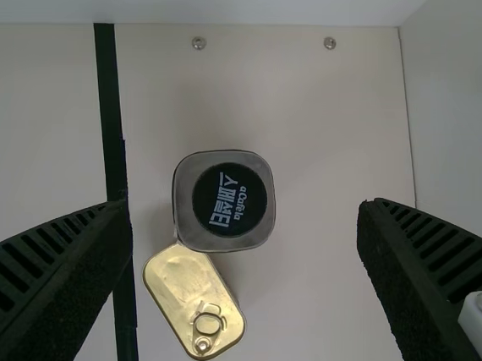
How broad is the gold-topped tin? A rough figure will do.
approximately 5 centimeters
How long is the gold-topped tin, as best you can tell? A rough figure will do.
approximately 10 centimeters
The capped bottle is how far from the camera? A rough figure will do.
approximately 17 centimeters
